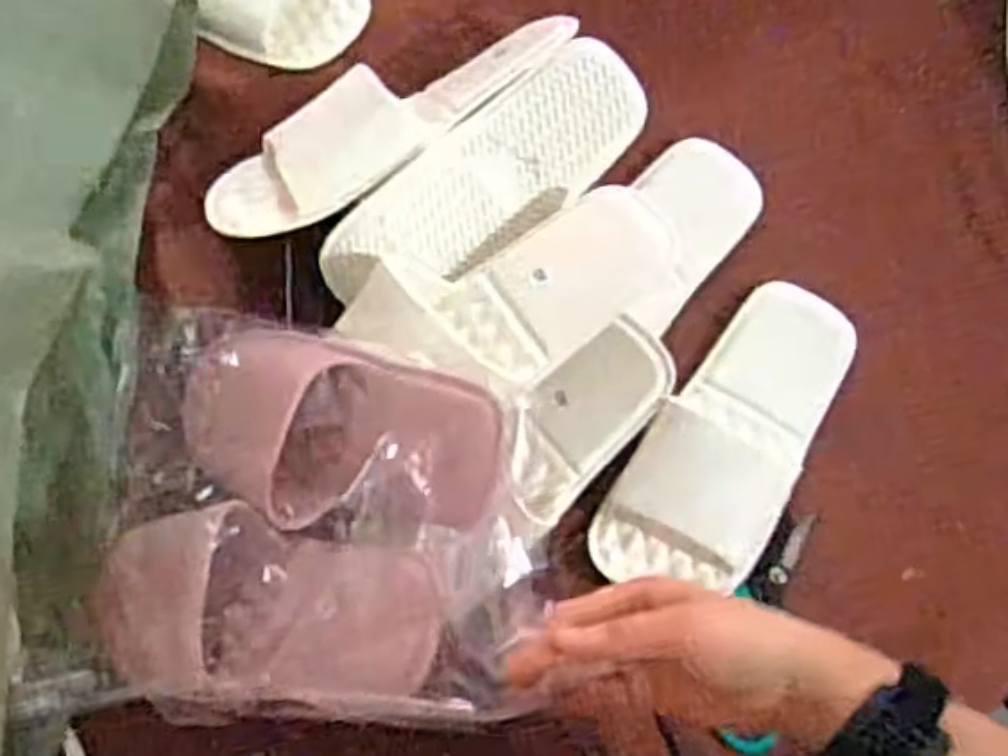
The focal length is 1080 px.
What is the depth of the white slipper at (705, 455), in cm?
67.4
